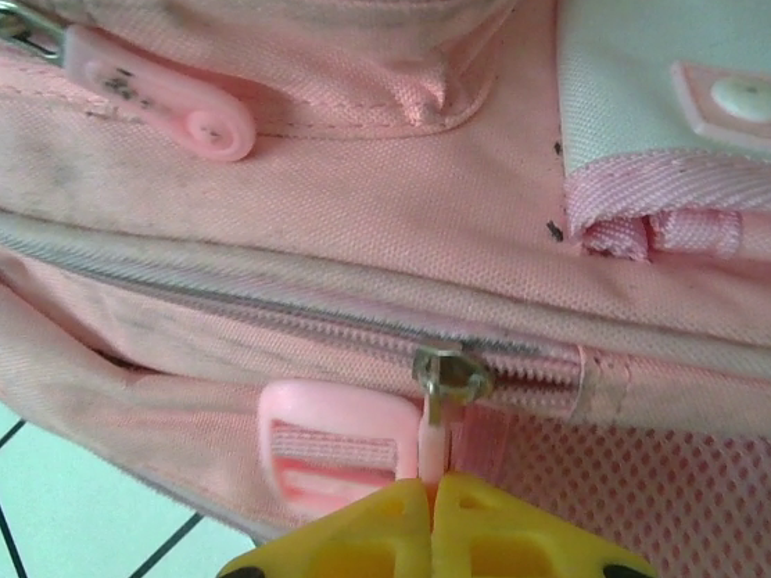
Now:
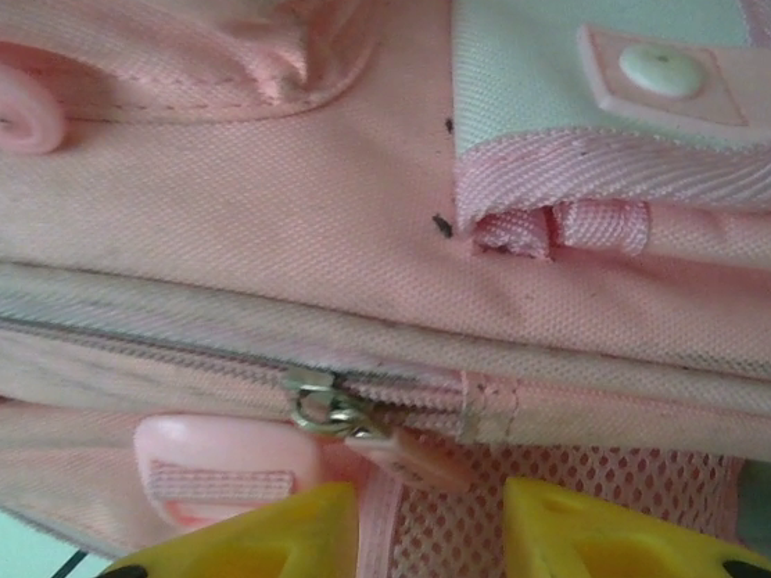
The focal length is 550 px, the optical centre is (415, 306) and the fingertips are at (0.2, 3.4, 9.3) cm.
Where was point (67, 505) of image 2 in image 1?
[189, 467]
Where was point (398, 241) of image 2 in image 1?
[519, 241]
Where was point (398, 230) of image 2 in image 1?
[518, 232]
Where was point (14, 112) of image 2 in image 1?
[223, 128]
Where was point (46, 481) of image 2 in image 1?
[176, 441]
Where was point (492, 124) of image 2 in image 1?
[600, 146]
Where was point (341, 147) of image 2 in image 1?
[470, 162]
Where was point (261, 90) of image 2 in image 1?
[405, 114]
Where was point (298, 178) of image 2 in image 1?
[436, 184]
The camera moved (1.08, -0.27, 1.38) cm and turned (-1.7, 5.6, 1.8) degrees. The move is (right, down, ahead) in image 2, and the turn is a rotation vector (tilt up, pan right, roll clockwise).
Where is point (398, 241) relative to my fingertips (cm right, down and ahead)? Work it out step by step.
Match in image 1: (519, 241)
Lens distortion: small
Without the rotation = (519, 241) rotated by (1.7, -5.6, -1.8) degrees = (462, 223)
Disparity in x = 462 - 398 = 64 px
Pixels from centre = 462 - 415 = 47 px
Depth = (focal length × move right - pixels from centre × move ahead) / disparity = (550 × 1.08 - 47 × 1.38) / 64 = (594 - 64.86) / 64 = 529.14 / 64 = 8.3 cm
Right of the camera = (x - centre x) × depth / focal length = (398 - 415) × 8.3 / 550 = -0.3 cm
Down from the camera = (y - centre y) × depth / focal length = (241 - 306) × 8.3 / 550 = -1.0 cm
From the fingertips = (right, down, depth) - fingertips = (-0.3, -1.0, 8.3) - (0.2, 3.4, 9.3) = (-0.5, -4.4, -1.0) cm
Between the fingers? no
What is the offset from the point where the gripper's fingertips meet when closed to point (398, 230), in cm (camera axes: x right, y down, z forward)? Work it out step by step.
Match in image 1: (518, 232)
Lens distortion: small
Without the rotation = (518, 232) rotated by (1.7, -5.6, -1.8) degrees = (461, 214)
Disparity in x = 461 - 398 = 63 px
Pixels from centre = 461 - 415 = 46 px
Depth = (focal length × move right - pixels from centre × move ahead) / disparity = (550 × 1.08 - 46 × 1.38) / 63 = (594 - 63.48) / 63 = 530.52 / 63 = 8.4 cm
Right of the camera = (x - centre x) × depth / focal length = (398 - 415) × 8.4 / 550 = -0.3 cm
Down from the camera = (y - centre y) × depth / focal length = (230 - 306) × 8.4 / 550 = -1.2 cm
From the fingertips = (right, down, depth) - fingertips = (-0.3, -1.2, 8.4) - (0.2, 3.4, 9.3) = (-0.5, -4.6, -0.9) cm
Between the fingers? no
